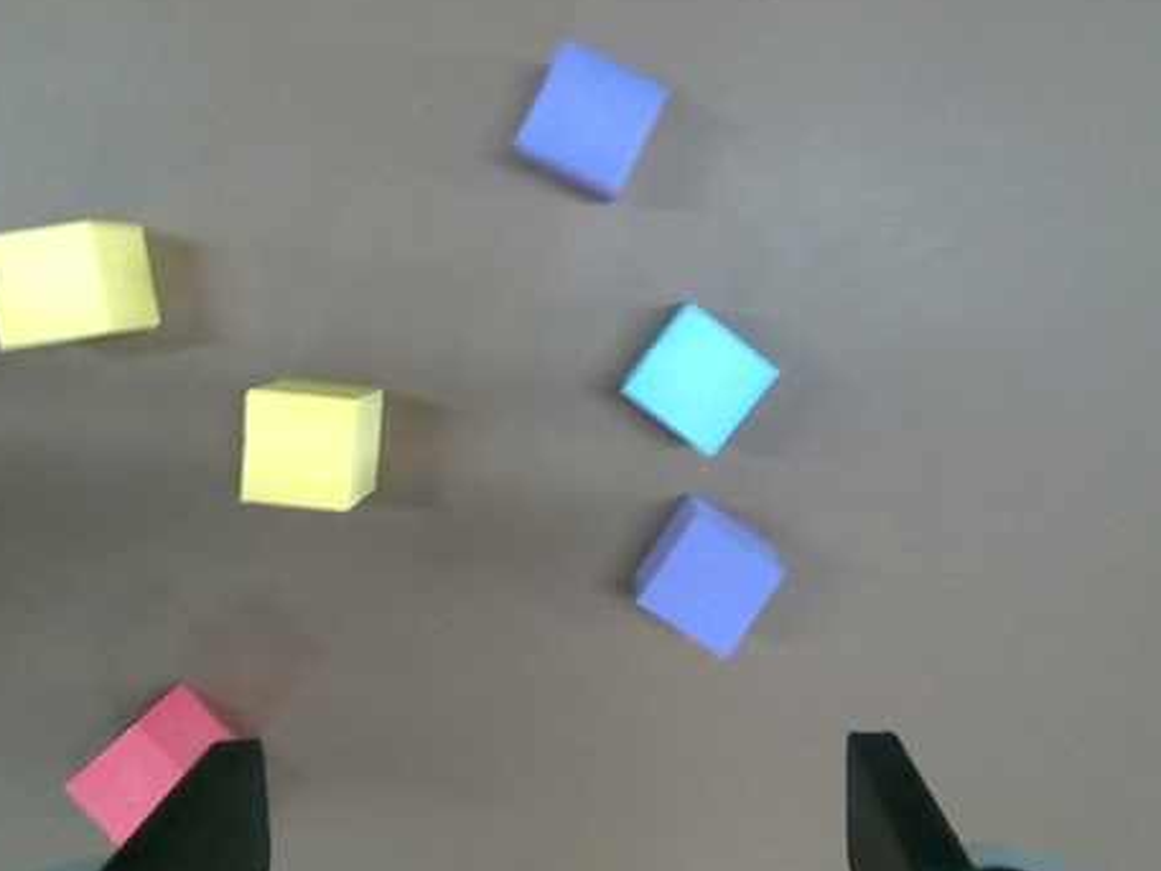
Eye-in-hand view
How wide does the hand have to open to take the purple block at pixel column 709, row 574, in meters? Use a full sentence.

The span of the purple block at pixel column 709, row 574 from edge to edge is 0.067m.

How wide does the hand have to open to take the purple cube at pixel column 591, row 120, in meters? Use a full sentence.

The span of the purple cube at pixel column 591, row 120 from edge to edge is 0.061m.

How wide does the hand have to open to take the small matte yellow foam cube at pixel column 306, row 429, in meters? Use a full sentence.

The span of the small matte yellow foam cube at pixel column 306, row 429 from edge to edge is 0.072m.

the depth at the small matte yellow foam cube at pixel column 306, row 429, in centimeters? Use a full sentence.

The small matte yellow foam cube at pixel column 306, row 429 appears at a camera distance of 53.4cm.

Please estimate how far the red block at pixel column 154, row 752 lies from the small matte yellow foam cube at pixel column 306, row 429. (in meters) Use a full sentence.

The distance from the red block at pixel column 154, row 752 to the small matte yellow foam cube at pixel column 306, row 429 is 0.208m.

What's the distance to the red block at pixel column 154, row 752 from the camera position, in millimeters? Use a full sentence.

The distance between the lens and the red block at pixel column 154, row 752 is 554mm.

